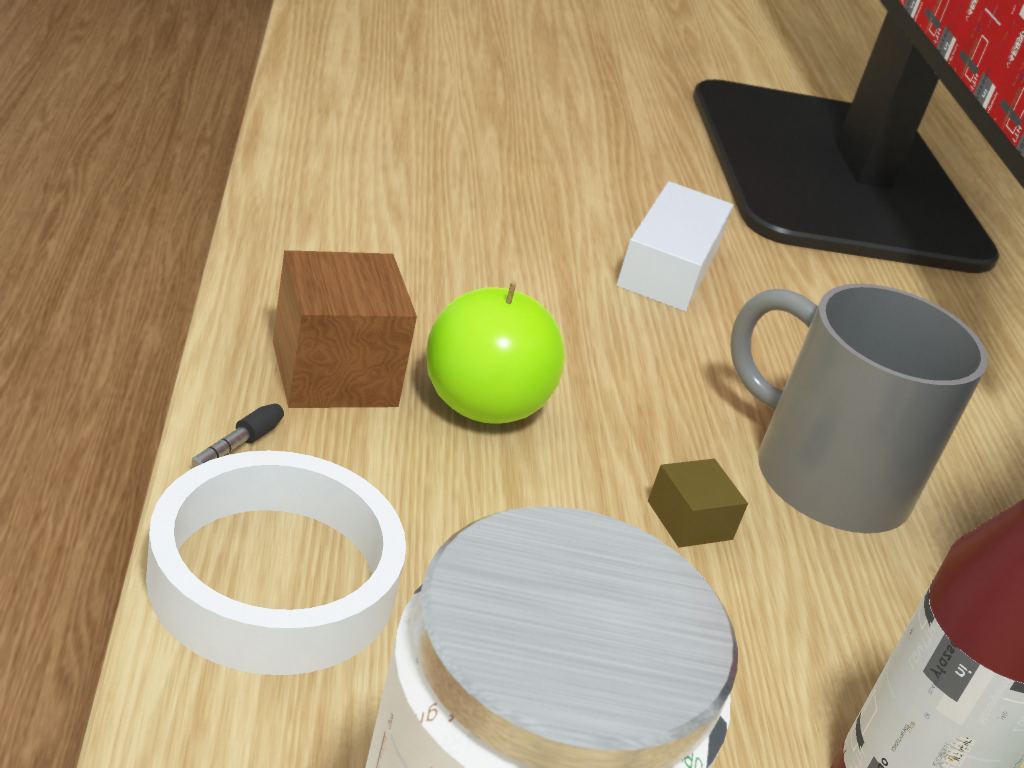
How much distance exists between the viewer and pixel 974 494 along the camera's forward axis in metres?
0.65

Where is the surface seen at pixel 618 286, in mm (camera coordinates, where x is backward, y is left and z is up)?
(-731, -58, 53)

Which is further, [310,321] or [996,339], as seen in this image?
[996,339]

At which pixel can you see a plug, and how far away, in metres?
(243, 432), 0.556 metres

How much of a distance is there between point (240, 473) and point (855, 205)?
49.1 cm

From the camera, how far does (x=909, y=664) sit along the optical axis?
436mm

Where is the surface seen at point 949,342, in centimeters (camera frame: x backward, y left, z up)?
(-60.7, -19.8, 1.9)

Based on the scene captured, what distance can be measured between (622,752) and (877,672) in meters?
0.26

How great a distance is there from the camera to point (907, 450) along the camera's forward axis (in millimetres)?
575

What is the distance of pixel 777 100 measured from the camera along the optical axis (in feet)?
3.18

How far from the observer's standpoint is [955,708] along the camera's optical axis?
16.63 inches

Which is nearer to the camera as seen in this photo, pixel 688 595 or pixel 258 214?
pixel 688 595

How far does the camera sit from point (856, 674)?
530 mm

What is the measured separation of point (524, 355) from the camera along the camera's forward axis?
0.57 meters

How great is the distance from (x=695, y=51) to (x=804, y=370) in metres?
0.52

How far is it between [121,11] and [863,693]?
8.894 feet

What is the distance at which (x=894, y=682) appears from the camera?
0.44 meters

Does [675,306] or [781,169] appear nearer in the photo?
[675,306]
